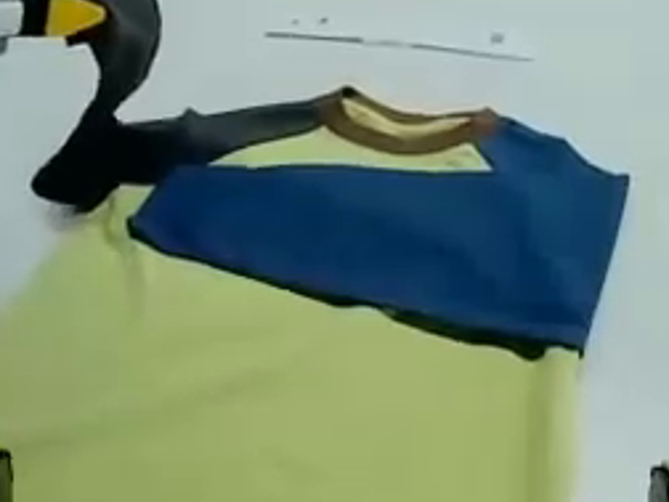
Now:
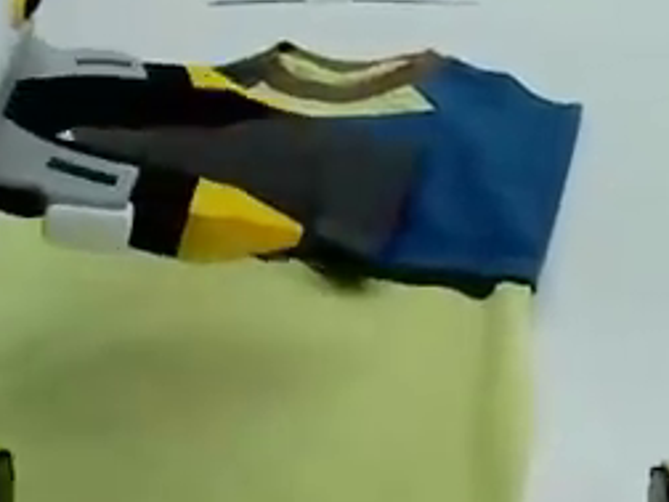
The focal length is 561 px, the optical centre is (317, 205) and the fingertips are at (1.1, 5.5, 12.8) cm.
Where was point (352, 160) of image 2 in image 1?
[412, 215]
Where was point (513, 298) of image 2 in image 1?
[562, 363]
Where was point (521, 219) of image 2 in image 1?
[571, 287]
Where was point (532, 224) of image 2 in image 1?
[580, 292]
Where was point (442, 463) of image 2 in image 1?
out of view
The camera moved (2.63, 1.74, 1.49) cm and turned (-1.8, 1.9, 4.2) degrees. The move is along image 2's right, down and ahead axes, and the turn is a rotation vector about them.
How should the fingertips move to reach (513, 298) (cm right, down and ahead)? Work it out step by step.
In image 1: (562, 363)
Lens distortion: too large to triangulate
Depth ≈ 23.0 cm
Right of the camera ≈ 8.5 cm
Down from the camera ≈ 4.0 cm
From the fingertips = (right, down, depth) - fingertips = (8.5, 4.0, 23.0) - (1.1, 5.5, 12.8) = (7.4, -1.5, 10.2) cm
Would closing now pinch that exact spot? no
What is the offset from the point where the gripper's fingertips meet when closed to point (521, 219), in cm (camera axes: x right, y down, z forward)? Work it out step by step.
In image 1: (571, 287)
Lens distortion: too large to triangulate
Depth ≈ 26.1 cm
Right of the camera ≈ 10.0 cm
Down from the camera ≈ 0.6 cm
From the fingertips = (right, down, depth) - fingertips = (10.0, 0.6, 26.1) - (1.1, 5.5, 12.8) = (8.9, -4.9, 13.3) cm
Would closing now pinch that exact spot? no
